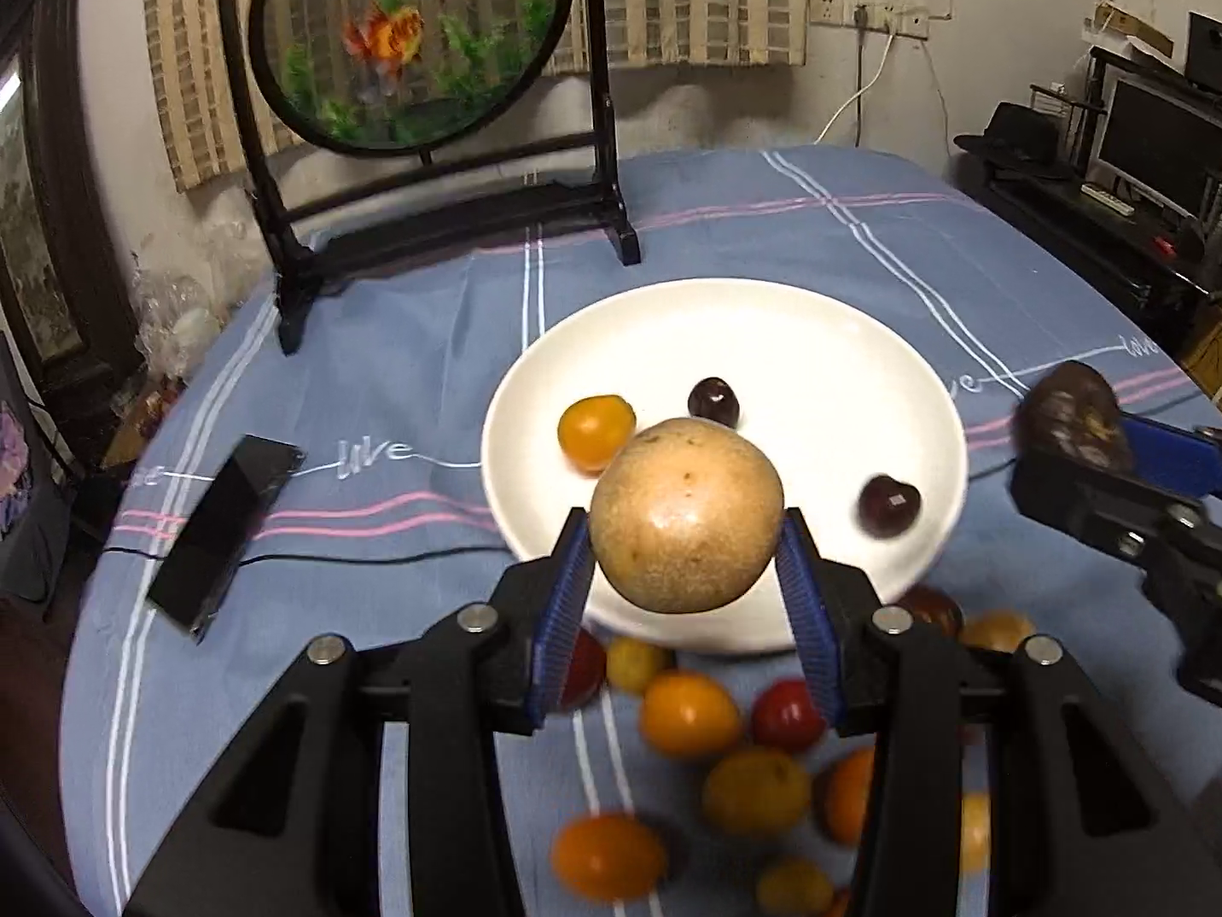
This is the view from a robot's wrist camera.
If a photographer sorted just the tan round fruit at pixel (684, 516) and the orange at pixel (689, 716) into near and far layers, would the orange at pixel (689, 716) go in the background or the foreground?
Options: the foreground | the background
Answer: the background
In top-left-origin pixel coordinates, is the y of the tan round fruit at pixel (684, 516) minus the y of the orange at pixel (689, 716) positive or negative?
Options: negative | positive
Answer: negative
